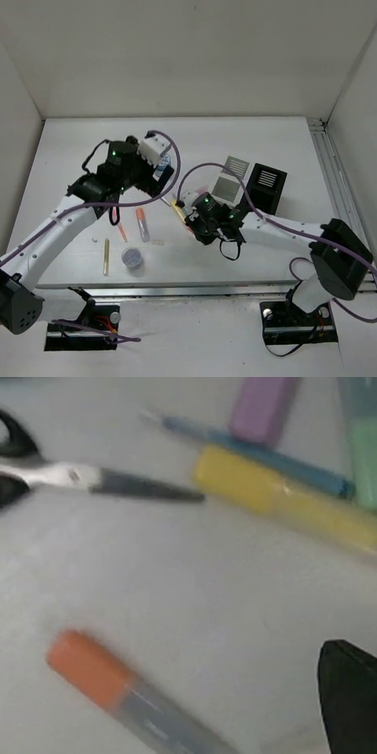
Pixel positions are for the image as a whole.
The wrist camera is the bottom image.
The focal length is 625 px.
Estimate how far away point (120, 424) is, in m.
0.344
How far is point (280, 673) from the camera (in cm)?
32.6
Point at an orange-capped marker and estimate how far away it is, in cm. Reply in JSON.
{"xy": [126, 697], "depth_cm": 32.1}
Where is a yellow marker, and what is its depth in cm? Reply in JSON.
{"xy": [284, 498], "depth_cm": 31.5}
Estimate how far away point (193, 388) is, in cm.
34.0
